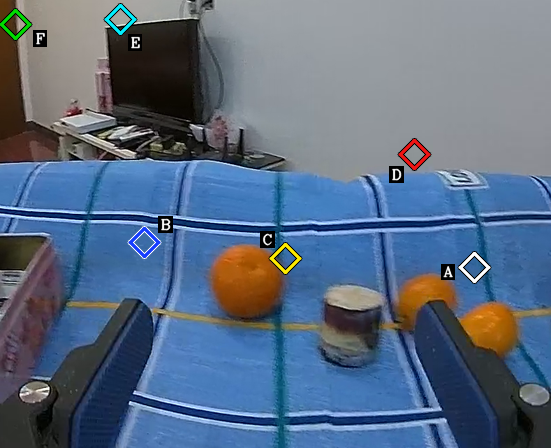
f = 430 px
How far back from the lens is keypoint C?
Approximately 0.31 m.
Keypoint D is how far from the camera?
Approximately 1.28 m.
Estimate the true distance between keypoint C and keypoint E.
Approximately 2.39 m.
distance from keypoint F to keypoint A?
Approximately 4.67 m.
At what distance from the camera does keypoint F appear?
Approximately 3.44 m.
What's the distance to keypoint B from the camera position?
Approximately 0.32 m.
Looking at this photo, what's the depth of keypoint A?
Approximately 0.29 m.
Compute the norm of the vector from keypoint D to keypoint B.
Approximately 1.12 m.
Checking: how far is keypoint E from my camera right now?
Approximately 2.17 m.
